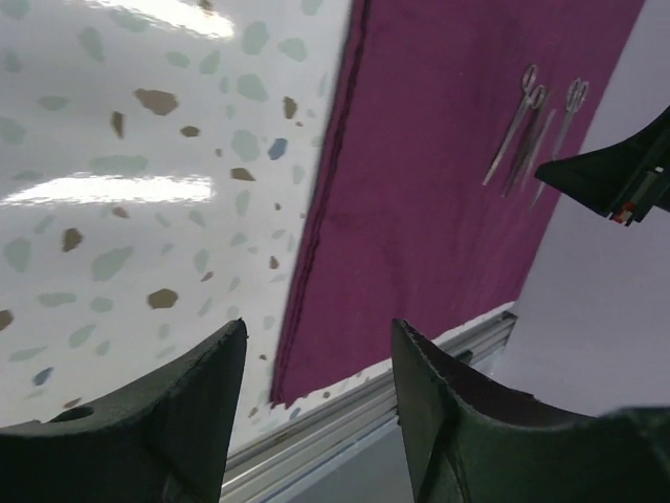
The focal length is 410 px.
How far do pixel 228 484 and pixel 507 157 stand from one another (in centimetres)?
47.0

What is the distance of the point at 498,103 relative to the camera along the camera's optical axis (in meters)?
0.432

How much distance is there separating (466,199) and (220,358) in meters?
0.408

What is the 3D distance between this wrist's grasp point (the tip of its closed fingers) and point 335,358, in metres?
0.270

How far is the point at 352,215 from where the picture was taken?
33.1 centimetres

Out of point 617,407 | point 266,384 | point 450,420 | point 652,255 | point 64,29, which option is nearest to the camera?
point 450,420

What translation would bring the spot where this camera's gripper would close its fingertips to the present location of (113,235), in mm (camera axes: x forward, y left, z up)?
(62, 110, 35)

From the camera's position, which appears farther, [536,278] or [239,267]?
[536,278]

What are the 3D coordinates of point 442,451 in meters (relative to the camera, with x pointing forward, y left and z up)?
(0.080, -0.020, -0.039)

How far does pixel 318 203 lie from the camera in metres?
0.300

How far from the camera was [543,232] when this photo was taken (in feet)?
2.428

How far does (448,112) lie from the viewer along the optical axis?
0.371 m

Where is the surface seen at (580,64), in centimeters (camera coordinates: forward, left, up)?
(54.6, -32.3, 25.8)

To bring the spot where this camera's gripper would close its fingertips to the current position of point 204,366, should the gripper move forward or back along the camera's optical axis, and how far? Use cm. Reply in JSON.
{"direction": "back", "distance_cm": 4.9}

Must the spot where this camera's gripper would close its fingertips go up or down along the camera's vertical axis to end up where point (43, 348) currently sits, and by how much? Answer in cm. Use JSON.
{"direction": "down", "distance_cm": 2.4}

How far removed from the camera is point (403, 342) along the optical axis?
12.1 centimetres

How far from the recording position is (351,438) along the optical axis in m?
0.520

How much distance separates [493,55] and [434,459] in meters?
0.402

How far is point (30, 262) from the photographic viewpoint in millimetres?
188

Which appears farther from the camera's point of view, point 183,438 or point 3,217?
point 3,217

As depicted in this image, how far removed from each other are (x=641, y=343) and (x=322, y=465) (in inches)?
23.23

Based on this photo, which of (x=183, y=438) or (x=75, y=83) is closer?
(x=183, y=438)

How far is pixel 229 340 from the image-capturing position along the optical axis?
0.122 m

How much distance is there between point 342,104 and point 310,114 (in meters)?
0.025

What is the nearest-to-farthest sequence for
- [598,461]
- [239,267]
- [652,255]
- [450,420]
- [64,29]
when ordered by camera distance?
[598,461]
[450,420]
[64,29]
[239,267]
[652,255]

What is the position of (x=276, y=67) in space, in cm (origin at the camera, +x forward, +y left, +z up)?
(23.7, 3.8, 10.9)

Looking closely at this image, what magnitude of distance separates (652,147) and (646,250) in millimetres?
446
